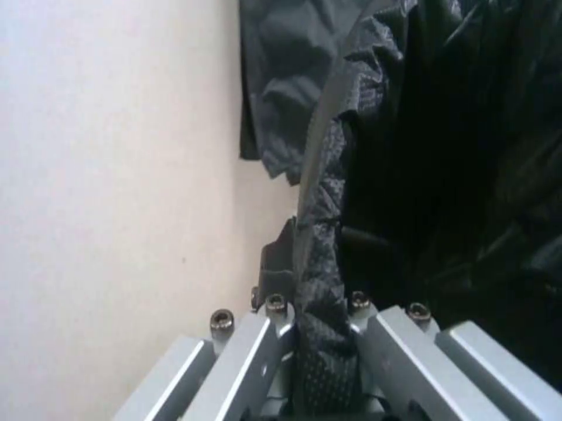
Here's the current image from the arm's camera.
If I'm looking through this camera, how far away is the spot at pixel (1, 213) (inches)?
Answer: Somewhere near 13.3 inches.
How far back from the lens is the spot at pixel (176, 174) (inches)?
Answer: That's 14.5 inches.
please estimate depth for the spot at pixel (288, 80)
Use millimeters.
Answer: The depth is 297 millimeters.
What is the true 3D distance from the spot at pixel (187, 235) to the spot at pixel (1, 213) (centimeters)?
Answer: About 21.5 centimeters, straight-line.
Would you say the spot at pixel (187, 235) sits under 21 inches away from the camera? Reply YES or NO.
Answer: YES
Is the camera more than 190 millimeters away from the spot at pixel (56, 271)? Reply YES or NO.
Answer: YES
